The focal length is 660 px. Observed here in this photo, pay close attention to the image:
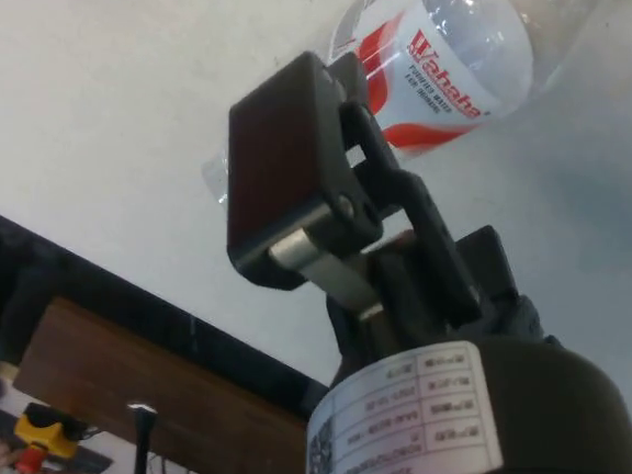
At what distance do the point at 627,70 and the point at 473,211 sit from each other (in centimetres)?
11.6

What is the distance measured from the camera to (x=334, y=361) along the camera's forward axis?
0.570 meters

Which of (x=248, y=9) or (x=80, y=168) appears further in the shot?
(x=80, y=168)

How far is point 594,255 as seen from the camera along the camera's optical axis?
0.374m

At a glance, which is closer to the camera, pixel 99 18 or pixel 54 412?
pixel 99 18

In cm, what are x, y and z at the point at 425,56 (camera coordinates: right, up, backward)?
(3.9, 6.4, -23.7)

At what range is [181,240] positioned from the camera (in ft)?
1.611

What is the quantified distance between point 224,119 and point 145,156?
75 mm

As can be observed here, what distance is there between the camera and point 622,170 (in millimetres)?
323

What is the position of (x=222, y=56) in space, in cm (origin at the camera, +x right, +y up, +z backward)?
(-4.8, 9.2, -34.4)

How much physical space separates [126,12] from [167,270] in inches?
9.35

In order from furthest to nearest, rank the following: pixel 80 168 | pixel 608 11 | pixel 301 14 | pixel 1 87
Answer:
1. pixel 80 168
2. pixel 1 87
3. pixel 301 14
4. pixel 608 11

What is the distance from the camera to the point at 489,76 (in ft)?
0.777

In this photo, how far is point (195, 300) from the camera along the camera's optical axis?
21.93 inches

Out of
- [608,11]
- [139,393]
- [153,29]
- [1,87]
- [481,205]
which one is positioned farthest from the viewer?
[139,393]

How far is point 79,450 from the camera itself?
4.268ft

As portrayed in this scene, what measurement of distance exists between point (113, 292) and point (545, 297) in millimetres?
470

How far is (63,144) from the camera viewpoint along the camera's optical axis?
1.452ft

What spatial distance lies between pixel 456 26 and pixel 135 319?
0.592 meters

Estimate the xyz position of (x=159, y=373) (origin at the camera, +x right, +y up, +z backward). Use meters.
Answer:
(-0.187, -0.164, -0.804)

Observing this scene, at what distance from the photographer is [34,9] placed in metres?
0.358

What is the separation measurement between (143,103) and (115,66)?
1.02 inches
